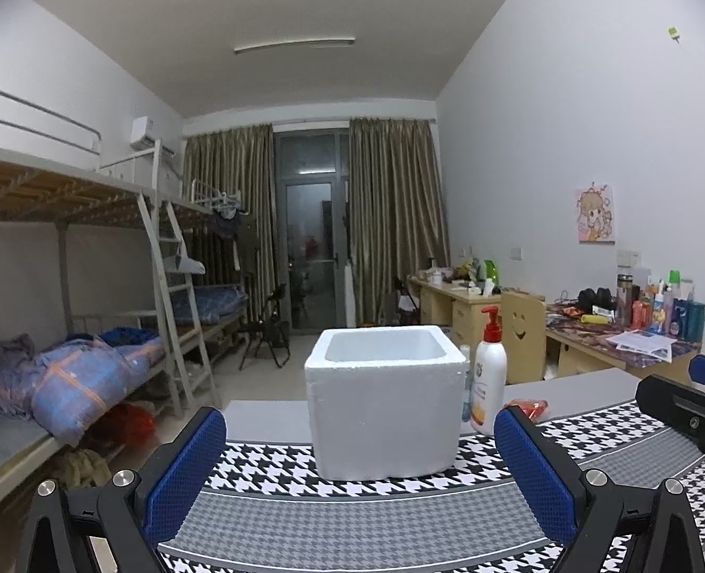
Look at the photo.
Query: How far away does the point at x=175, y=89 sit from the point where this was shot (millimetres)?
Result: 2852 mm
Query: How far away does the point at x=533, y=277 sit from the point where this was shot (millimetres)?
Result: 2011 mm
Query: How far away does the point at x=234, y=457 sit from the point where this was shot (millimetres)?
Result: 396 mm
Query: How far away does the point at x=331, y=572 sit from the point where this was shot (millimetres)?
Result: 207 mm
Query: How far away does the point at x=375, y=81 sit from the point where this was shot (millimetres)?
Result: 3298 mm
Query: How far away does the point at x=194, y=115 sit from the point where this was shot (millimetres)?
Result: 3593 mm
